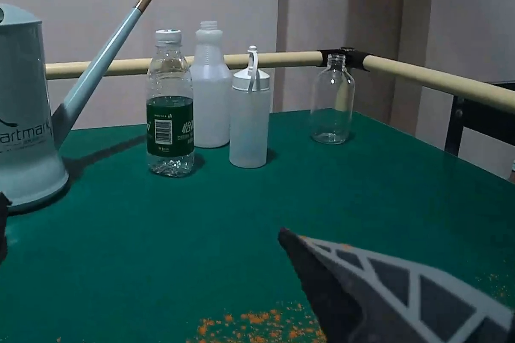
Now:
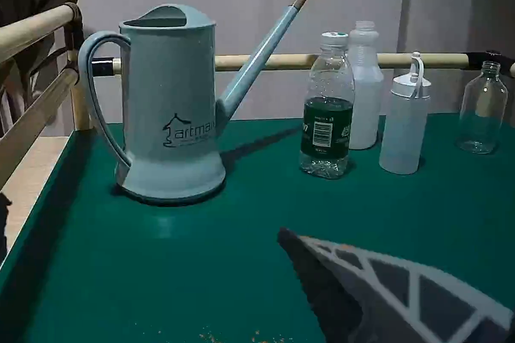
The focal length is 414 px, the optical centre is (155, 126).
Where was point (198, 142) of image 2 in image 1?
[30, 146]
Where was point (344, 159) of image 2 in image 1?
[191, 156]
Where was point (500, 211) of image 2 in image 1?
[346, 196]
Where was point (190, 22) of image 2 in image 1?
[7, 19]
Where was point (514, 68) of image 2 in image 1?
[367, 61]
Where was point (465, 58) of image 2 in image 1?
[319, 55]
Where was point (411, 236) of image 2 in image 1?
[247, 227]
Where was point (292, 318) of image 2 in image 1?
[102, 321]
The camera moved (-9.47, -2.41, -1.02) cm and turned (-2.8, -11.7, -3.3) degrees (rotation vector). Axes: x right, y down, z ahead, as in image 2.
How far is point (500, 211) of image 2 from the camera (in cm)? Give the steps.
In image 1: (346, 196)
Lens distortion: too large to triangulate
Depth by eye ≈ 43.4 cm
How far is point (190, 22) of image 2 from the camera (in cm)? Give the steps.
In image 1: (7, 19)
Lens distortion: small
With the camera's turn undone = (7, 19) rotated by (2.8, 11.7, 3.3) degrees = (102, -3)
Disparity in x = 102 - 190 = -88 px
Pixels from centre = 102 - 155 = -53 px
Depth = (focal length × move right - pixels from centre × move ahead) / disparity = (414 × (-9.47) - (-53) × (-1.02)) / (-88) = (-3920.58 - 54.06) / (-88) = -3974.64 / (-88) = 45.2 cm
